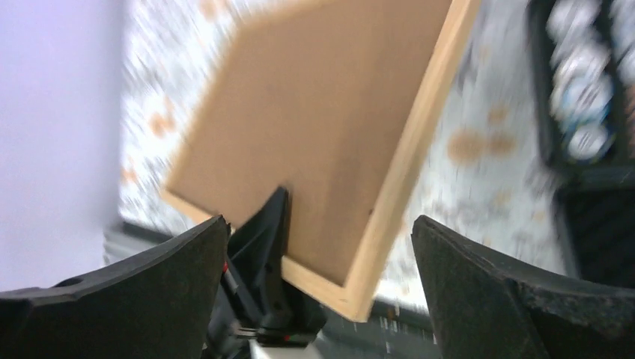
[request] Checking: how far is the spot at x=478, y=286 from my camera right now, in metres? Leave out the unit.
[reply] 0.086
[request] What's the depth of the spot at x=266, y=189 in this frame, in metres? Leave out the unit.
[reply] 0.327
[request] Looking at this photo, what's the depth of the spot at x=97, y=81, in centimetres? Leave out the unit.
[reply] 73.8
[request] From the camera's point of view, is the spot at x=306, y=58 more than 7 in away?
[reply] Yes
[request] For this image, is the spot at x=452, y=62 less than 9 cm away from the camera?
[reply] No
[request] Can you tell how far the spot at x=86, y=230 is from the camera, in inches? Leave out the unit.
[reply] 30.1
